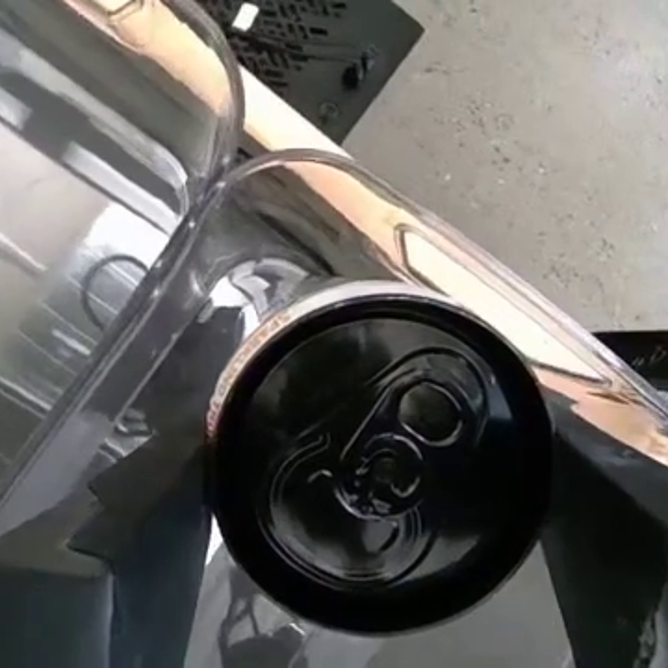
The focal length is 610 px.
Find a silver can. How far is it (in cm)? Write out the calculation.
Pixel: (377, 455)
Edge pixels: (214, 464), (550, 464)
Span in the image = 550 - 214 = 336 px
Physical span ≈ 5.1 cm
Distance = focal length · physical span / span in the image = 610 · 5.1 / 336 = 9.3 cm
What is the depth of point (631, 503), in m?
0.07
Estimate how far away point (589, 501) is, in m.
0.08
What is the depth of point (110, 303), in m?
0.25
